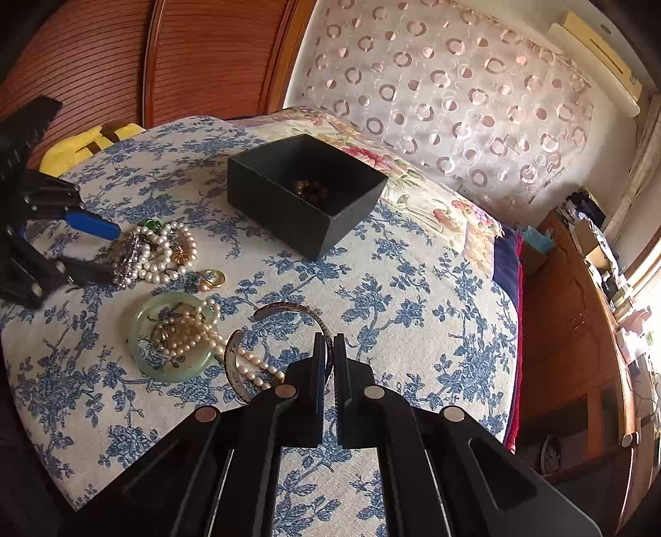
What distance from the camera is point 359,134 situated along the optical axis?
128.8cm

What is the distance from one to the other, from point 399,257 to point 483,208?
1978 mm

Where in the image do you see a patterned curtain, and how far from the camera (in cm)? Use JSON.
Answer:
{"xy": [455, 103], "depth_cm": 138.2}

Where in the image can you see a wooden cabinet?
(578, 330)

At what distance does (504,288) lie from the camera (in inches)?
32.48

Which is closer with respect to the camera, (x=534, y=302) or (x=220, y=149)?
(x=220, y=149)

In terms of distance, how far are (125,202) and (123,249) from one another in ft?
0.27

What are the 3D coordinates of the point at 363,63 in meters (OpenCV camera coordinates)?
(0.272, -1.708, 1.472)

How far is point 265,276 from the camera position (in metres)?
0.22

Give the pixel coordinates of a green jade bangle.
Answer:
[145,322]

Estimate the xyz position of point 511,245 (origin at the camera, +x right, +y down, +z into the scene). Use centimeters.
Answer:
(91.7, -16.9, 103.7)

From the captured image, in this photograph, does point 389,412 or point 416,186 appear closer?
point 389,412

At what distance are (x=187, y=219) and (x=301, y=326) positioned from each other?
0.16 metres

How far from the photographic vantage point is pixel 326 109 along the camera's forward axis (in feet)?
6.17

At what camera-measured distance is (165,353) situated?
15.0cm

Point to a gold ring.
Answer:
(213, 279)

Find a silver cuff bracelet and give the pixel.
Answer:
(285, 309)

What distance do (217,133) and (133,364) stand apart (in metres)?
0.39

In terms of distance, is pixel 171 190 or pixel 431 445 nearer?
pixel 431 445

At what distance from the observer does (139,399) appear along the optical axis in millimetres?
124

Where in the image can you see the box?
[306,194]

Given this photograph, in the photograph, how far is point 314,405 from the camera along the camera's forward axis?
75mm

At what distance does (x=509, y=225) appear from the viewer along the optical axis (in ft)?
5.57
